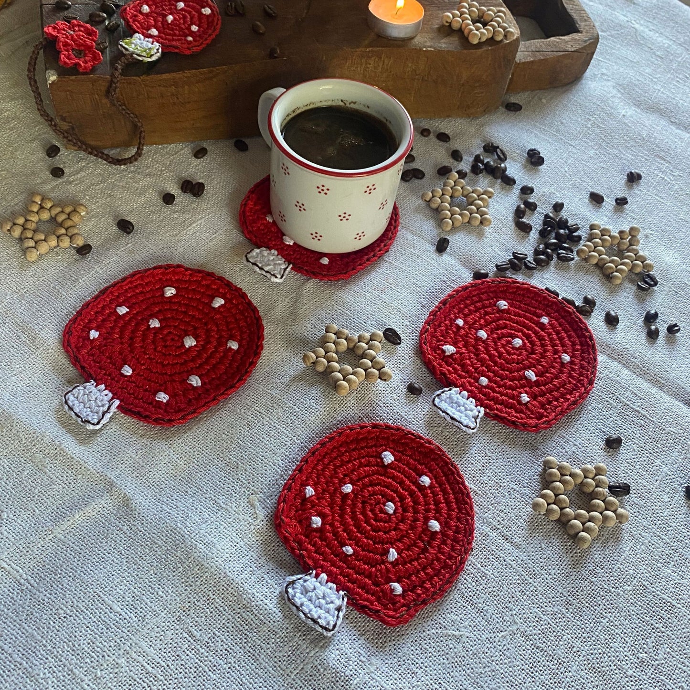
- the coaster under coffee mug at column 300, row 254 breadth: 0.090 meters
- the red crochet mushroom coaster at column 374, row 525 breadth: 0.104 meters
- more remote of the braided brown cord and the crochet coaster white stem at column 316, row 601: the braided brown cord
